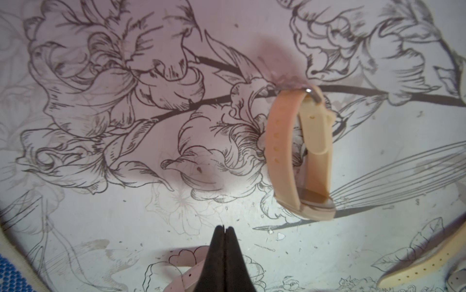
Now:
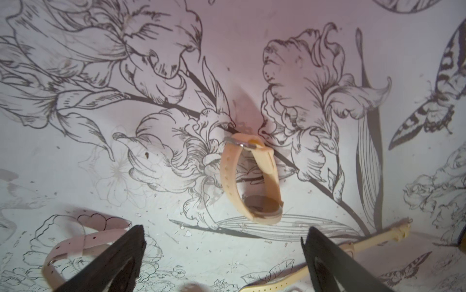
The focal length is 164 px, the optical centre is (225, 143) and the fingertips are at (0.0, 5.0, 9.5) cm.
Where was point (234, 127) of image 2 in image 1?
[275, 88]
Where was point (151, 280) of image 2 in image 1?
out of view
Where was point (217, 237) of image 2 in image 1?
[317, 227]
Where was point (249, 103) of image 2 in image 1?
[277, 49]
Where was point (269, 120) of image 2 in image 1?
[313, 53]
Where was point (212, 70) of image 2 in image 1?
[219, 39]
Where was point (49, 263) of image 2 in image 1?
out of view
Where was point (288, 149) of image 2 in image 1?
[359, 74]
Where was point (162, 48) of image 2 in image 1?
[162, 50]
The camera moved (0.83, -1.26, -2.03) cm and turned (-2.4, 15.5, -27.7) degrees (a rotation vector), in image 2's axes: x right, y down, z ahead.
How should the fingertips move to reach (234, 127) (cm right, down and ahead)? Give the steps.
Match in image 1: (275, 88)
Lens distortion: small
Without the rotation = (275, 88) rotated by (2.4, -15.5, 27.7) degrees = (251, 102)
Shift in y = 102 - 127 = -25 px
Pixels from centre = 102 - 143 = -41 px
Depth = (focal length * move down - pixels from centre * move ahead) / shift = (164 * (-1.26) - (-41) * (-2.03)) / (-25) = (-206.64 - 83.23) / (-25) = -289.87 / (-25) = 11.6 cm
Right of the camera = (x - centre x) * depth / focal length = (234 - 225) * 11.6 / 164 = 0.6 cm
Down from the camera = (y - centre y) * depth / focal length = (127 - 143) * 11.6 / 164 = -1.1 cm
From the fingertips = (right, down, depth) - fingertips = (0.6, -1.1, 11.6) - (0.0, 5.0, 9.5) = (0.6, -6.1, 2.1) cm
Between the fingers? no
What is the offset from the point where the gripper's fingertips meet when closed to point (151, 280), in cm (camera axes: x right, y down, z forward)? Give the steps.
Match in image 1: out of view, so can't triangulate
Estimated depth ~ 17.1 cm
Right of the camera ~ -7.7 cm
Down from the camera ~ 13.4 cm
From the fingertips = (right, down, depth) - fingertips = (-7.7, 13.4, 17.1) - (0.0, 5.0, 9.5) = (-7.7, 8.4, 7.6) cm
Between the fingers? no
